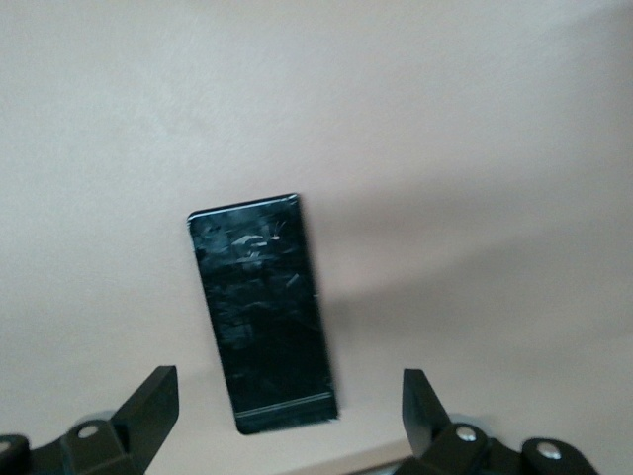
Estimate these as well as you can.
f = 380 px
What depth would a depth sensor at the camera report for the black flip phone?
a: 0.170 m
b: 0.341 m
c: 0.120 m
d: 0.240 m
d
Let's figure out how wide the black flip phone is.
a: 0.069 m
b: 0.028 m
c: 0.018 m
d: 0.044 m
a
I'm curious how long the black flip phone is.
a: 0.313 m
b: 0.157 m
b
